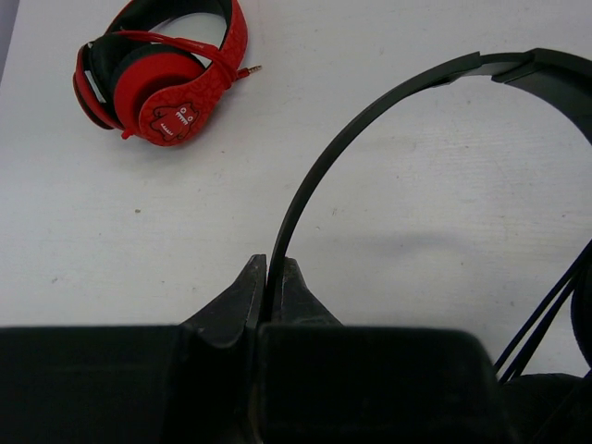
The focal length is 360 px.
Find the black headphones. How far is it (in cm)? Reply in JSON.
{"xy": [549, 406], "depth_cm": 14.3}
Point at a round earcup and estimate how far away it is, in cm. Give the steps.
Pixel: (151, 68)
Opposite edges: (116, 110), (179, 50)
Size in the image = sqrt((179 - 116)^2 + (110 - 50)^2) = 87 px
True size ≈ 7.4 cm
Depth = focal length * true size / size in the image = 360 * 7.4 / 87 = 30.6 cm
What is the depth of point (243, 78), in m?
0.36
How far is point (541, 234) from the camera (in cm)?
25.6
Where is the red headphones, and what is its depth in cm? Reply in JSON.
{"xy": [142, 88], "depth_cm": 29.3}
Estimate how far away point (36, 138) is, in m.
0.43
